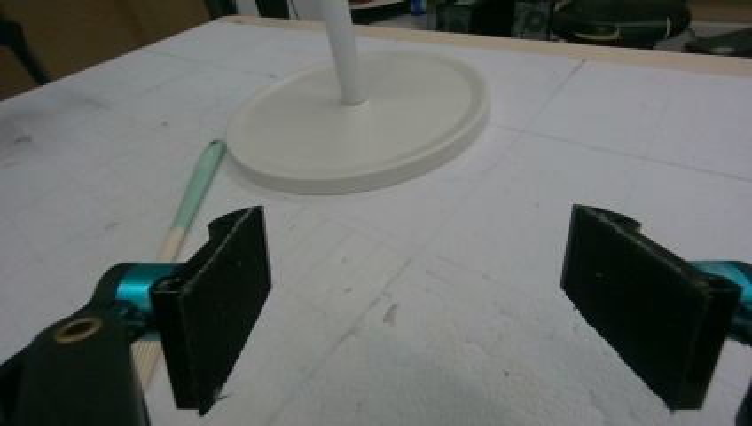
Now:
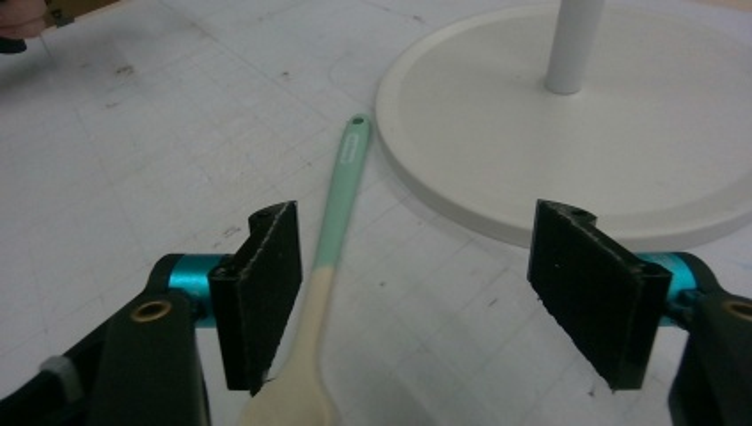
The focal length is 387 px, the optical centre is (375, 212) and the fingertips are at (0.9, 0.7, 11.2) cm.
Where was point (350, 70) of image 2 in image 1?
[216, 114]
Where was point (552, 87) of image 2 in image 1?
[346, 102]
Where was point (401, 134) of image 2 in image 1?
[241, 143]
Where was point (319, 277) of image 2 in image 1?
[173, 235]
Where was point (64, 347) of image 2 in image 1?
out of view
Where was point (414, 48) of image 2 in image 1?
[260, 92]
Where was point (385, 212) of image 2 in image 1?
[228, 193]
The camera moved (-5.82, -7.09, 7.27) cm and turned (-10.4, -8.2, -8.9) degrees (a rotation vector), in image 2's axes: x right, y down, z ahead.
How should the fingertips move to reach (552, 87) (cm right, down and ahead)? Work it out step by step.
Same point in image 1: (346, 102)
Lens distortion: small
With the camera's turn undone = (346, 102) rotated by (10.4, 8.2, 8.9) degrees = (426, 22)
Disparity in x = 426 - 552 = -126 px
Pixels from centre = 426 - 375 = 51 px
Depth = (focal length * move right - pixels from centre * move ahead) / disparity = (387 * (-5.82) - 51 * 7.27) / (-126) = (-2252.34 - 370.77) / (-126) = -2623.11 / (-126) = 20.8 cm
Right of the camera = (x - centre x) * depth / focal length = (552 - 375) * 20.8 / 387 = 9.5 cm
Down from the camera = (y - centre y) * depth / focal length = (87 - 212) * 20.8 / 387 = -6.7 cm
Offset = (right, down, depth) - fingertips = (9.5, -6.7, 20.8) - (0.9, 0.7, 11.2) = (8.6, -7.4, 9.6) cm
Would the fingertips close on that exact spot? no
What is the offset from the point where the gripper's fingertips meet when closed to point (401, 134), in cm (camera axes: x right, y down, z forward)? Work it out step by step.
Same point in image 1: (241, 143)
Lens distortion: small
With the camera's turn undone = (241, 143) rotated by (10.4, 8.2, 8.9) degrees = (313, 55)
Disparity in x = 313 - 401 = -88 px
Pixels from centre = 313 - 375 = -62 px
Depth = (focal length * move right - pixels from centre * move ahead) / disparity = (387 * (-5.82) - (-62) * 7.27) / (-88) = (-2252.34 - (-450.74)) / (-88) = -1801.6 / (-88) = 20.5 cm
Right of the camera = (x - centre x) * depth / focal length = (401 - 375) * 20.5 / 387 = 1.4 cm
Down from the camera = (y - centre y) * depth / focal length = (134 - 212) * 20.5 / 387 = -4.1 cm
Offset = (right, down, depth) - fingertips = (1.4, -4.1, 20.5) - (0.9, 0.7, 11.2) = (0.5, -4.8, 9.3) cm
Would the fingertips close on that exact spot? no
